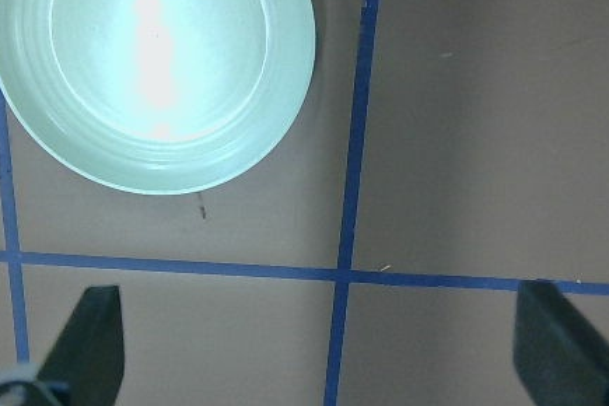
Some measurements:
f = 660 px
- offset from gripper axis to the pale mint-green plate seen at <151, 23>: left 9 cm and up 6 cm
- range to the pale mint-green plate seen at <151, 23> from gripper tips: 28 cm
